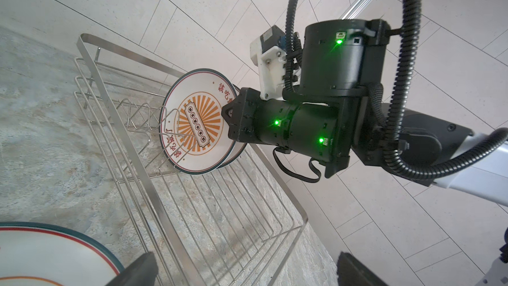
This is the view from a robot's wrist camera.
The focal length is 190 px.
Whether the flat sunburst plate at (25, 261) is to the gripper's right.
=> No.
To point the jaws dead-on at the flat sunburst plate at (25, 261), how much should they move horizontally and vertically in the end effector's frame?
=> Left by 0.187 meters and down by 0.062 meters.
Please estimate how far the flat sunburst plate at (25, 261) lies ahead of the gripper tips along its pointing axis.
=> 0.048 meters.
